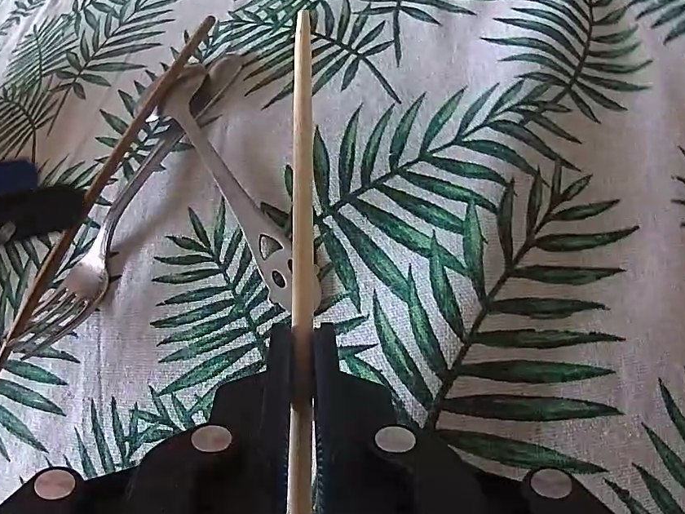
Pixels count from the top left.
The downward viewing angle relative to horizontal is 62°.
